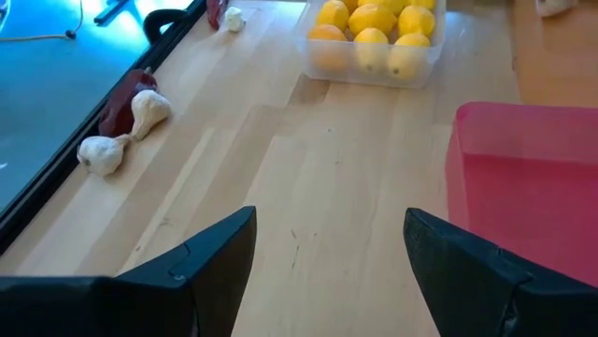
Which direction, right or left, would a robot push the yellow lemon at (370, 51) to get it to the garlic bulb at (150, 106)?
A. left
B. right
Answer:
A
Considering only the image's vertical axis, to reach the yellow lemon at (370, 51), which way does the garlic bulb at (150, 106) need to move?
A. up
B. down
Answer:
A
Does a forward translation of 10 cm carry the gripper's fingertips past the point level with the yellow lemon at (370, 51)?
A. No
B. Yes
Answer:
A
